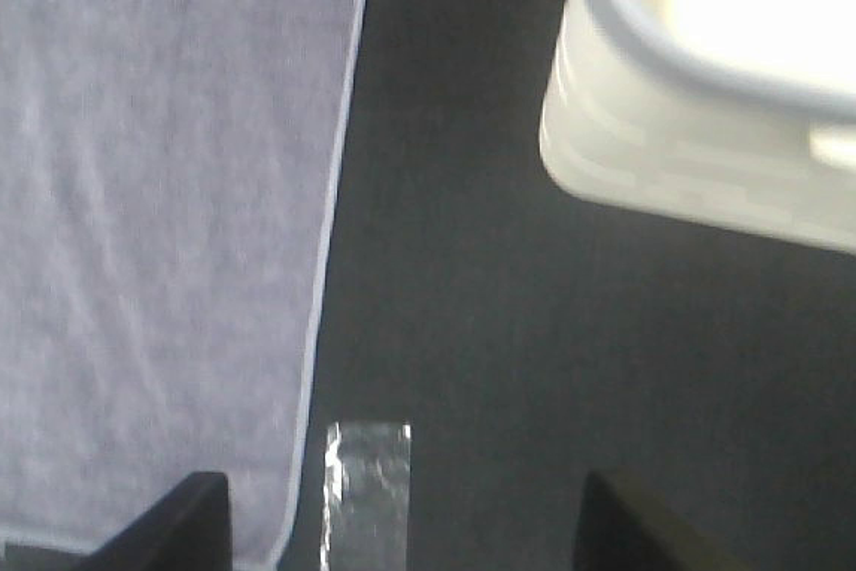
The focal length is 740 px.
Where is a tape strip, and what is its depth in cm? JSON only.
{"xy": [361, 537], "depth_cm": 38.8}
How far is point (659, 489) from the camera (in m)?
0.39
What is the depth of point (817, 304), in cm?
39.1
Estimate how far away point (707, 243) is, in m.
0.40
